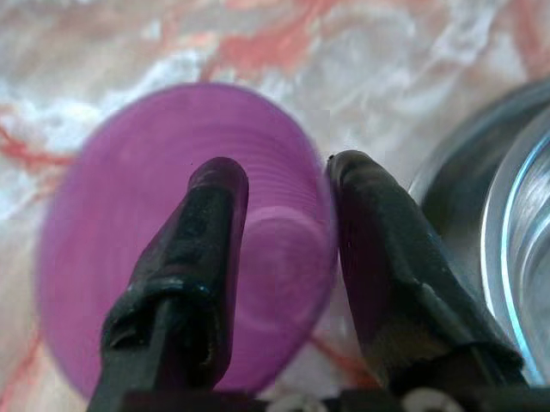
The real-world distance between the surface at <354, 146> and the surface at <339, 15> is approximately 4.0 inches.
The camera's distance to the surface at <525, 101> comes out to 5.3 inches.
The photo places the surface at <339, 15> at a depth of 8.7 inches.
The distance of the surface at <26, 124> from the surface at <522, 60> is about 12.0 inches.
